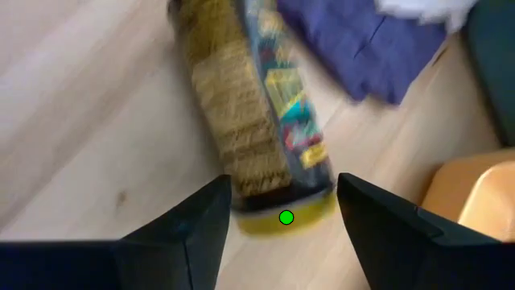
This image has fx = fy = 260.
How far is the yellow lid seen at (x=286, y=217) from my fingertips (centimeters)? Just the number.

1.2

